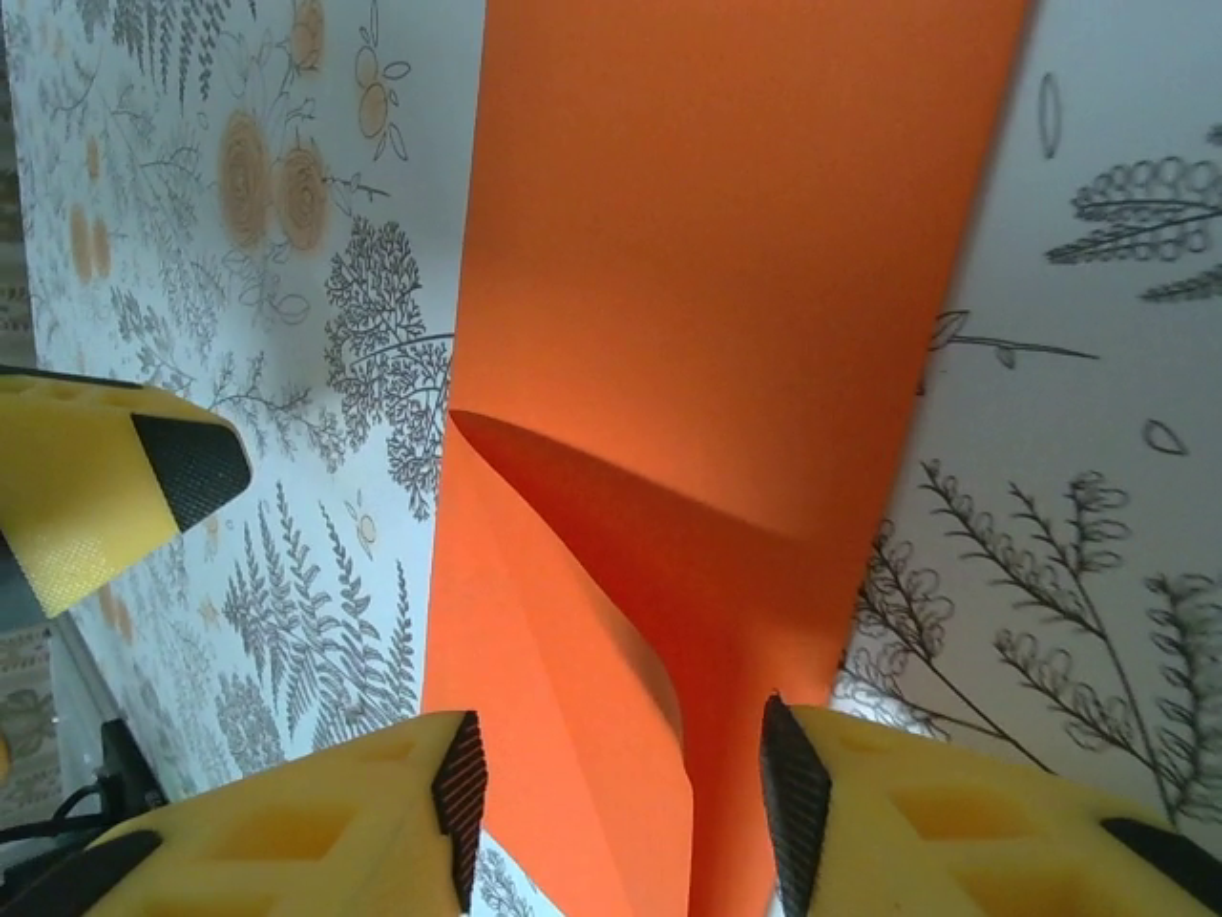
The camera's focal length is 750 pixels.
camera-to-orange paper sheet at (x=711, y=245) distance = 11.1 centimetres
